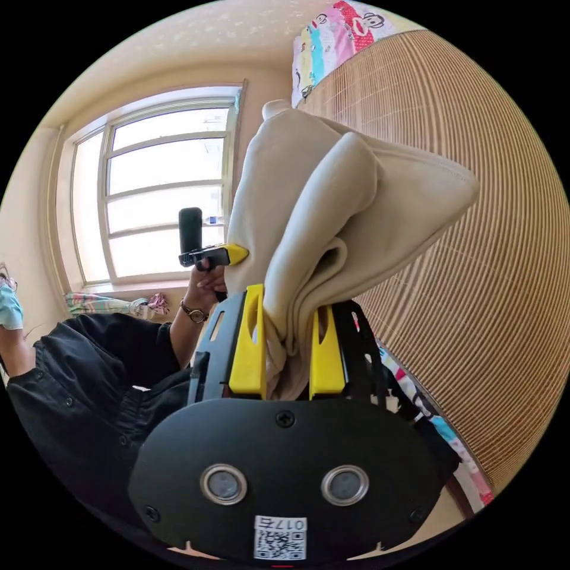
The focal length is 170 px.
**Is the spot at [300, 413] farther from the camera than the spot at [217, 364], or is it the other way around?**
spot at [217, 364]

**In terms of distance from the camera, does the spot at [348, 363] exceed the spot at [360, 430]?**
Yes

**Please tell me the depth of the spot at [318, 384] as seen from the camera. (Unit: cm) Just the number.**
6.1

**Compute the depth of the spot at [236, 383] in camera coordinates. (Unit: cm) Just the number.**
6.1

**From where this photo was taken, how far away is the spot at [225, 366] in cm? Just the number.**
6.6

